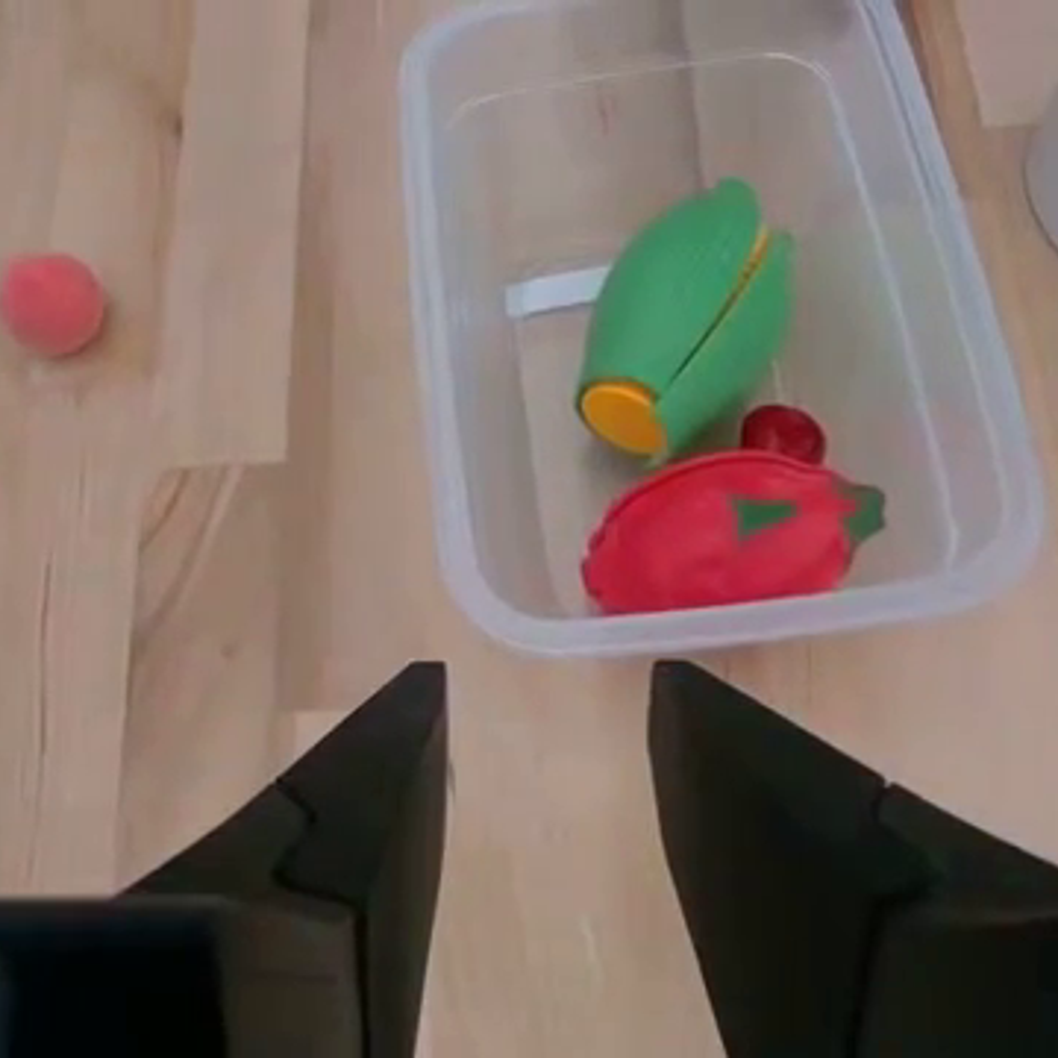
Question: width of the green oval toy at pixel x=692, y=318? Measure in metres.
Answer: 0.05 metres

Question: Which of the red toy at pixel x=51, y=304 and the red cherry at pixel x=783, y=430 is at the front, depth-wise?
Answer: the red cherry

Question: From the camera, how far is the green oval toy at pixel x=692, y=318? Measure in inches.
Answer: 10 inches

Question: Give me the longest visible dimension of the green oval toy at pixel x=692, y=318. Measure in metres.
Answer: 0.08 metres

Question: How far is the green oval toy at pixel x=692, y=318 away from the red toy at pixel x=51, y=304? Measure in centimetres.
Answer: 20 centimetres

